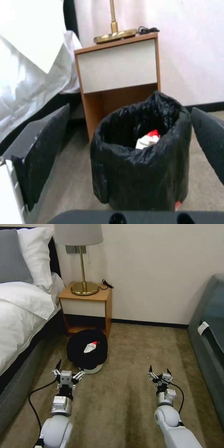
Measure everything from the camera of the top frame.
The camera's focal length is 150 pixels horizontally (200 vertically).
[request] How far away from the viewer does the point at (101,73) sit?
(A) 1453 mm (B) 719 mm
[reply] (B) 719 mm
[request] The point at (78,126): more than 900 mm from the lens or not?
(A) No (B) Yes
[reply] (B) Yes
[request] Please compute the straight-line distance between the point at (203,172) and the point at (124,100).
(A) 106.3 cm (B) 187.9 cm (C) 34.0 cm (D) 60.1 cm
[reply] (D) 60.1 cm
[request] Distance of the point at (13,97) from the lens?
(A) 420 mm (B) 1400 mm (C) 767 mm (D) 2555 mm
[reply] (A) 420 mm
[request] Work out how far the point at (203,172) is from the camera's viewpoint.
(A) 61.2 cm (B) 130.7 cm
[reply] (A) 61.2 cm
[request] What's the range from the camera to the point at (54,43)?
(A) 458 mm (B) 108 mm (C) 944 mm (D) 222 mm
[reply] (A) 458 mm
